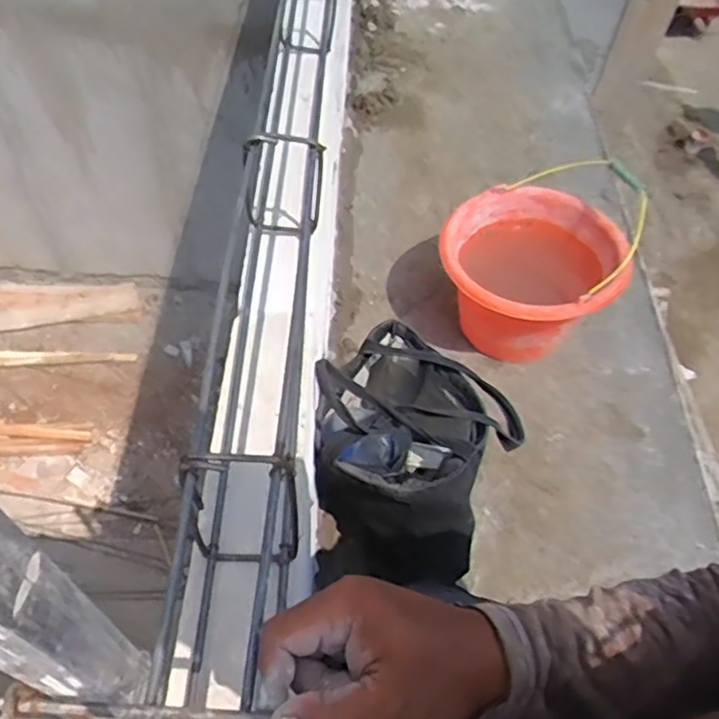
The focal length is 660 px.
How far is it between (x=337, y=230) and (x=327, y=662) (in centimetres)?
95.6

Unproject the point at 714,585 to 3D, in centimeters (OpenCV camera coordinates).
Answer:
(22.4, 14.2, 41.7)

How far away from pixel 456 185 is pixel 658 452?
67.0cm

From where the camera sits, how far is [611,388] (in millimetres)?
1107

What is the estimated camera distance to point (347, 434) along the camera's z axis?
70.2 centimetres

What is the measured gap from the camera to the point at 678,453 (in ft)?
3.386

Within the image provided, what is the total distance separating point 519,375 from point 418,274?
27.4cm

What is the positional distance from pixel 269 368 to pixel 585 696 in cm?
34.2

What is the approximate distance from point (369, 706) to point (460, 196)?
3.915 feet

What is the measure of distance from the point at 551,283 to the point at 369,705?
3.227 ft

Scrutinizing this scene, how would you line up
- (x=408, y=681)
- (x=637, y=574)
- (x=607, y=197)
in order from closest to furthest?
(x=408, y=681) < (x=637, y=574) < (x=607, y=197)

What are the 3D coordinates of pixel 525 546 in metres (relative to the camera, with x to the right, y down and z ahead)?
(0.235, 0.265, 0.938)

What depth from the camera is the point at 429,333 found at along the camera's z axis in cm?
119.2

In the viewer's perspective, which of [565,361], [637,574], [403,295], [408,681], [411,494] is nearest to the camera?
[408,681]

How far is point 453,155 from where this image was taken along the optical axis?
4.639ft

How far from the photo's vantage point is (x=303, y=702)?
309 mm

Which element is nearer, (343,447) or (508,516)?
(343,447)

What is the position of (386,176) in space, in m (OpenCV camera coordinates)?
(0.058, -0.388, 1.408)

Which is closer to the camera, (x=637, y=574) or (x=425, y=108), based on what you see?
(x=637, y=574)

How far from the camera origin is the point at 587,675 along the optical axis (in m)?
0.353

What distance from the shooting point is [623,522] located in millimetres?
975

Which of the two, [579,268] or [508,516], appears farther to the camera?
[579,268]

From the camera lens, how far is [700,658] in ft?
1.253
